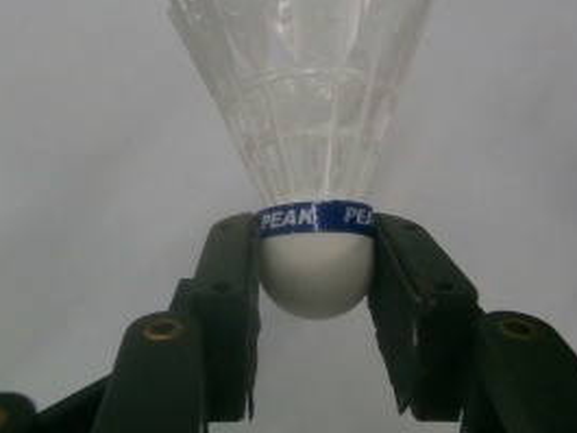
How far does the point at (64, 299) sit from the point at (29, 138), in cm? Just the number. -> 7.3
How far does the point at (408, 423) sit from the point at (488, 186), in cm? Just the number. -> 13.2
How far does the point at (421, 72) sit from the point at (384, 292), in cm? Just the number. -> 21.6
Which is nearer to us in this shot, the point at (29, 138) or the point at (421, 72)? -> point at (29, 138)
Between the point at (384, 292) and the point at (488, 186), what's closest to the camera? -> point at (384, 292)
